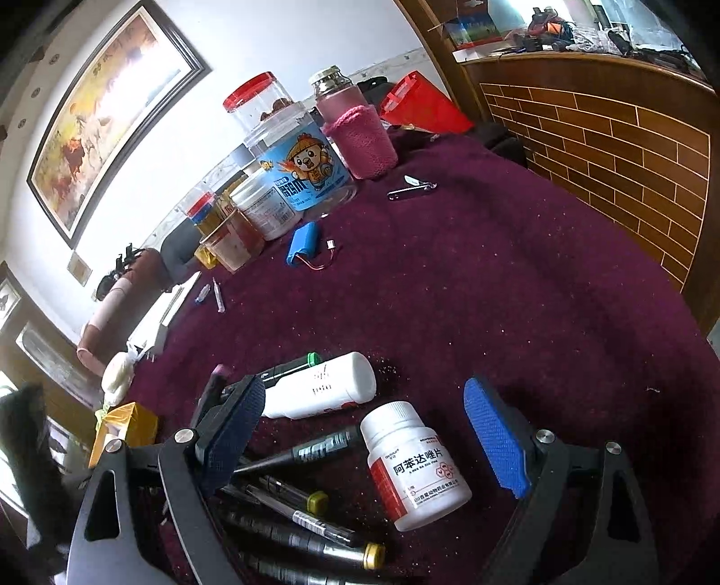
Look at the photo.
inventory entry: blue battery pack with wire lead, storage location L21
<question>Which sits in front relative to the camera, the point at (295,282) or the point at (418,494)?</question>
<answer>point at (418,494)</answer>
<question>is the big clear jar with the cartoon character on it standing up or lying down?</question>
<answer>it's standing upright on the table.</answer>
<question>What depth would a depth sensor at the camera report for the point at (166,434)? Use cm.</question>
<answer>24</answer>
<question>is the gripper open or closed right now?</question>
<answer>it's open</answer>
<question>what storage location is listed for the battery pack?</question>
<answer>L21</answer>
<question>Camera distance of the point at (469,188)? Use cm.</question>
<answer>23</answer>
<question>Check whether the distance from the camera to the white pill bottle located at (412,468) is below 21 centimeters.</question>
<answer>yes</answer>
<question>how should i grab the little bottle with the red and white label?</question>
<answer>close the fingers gently around the sides of its body so you don't squash the plastic.</answer>
